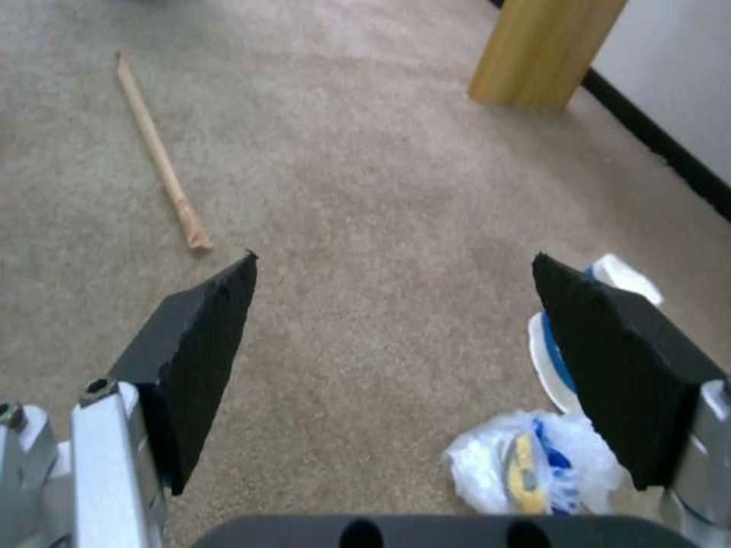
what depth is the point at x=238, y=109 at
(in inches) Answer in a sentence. Measured from the camera, the point at x=238, y=109 is 19.4 in away.
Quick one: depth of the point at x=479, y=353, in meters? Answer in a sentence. Along the camera's viewing axis, the point at x=479, y=353 is 0.398 m out.
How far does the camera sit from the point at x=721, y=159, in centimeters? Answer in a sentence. The z-distance from the camera to the point at x=721, y=159 is 95.1 cm.
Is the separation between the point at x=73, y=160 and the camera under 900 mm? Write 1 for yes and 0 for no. 1
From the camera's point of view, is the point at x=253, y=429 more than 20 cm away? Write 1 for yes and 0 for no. 1
